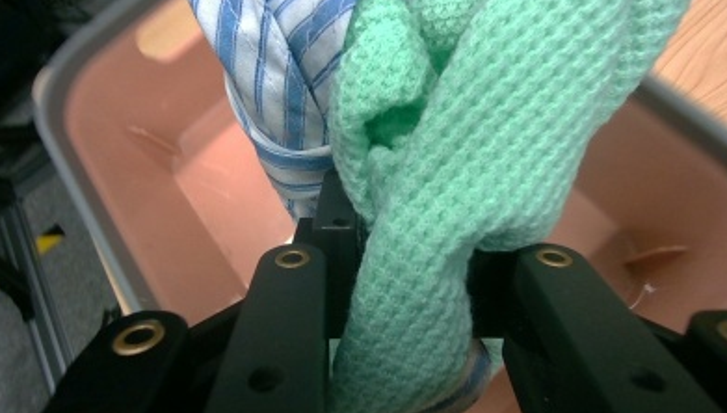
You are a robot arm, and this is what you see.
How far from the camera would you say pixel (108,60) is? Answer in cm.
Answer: ~22.4 centimeters.
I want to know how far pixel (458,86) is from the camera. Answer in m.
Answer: ~0.069 meters.
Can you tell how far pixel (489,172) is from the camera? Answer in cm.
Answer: ~6.9 centimeters.
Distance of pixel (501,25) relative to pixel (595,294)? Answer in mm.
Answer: ~47 millimeters.
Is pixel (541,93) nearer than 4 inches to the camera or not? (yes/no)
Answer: Yes.
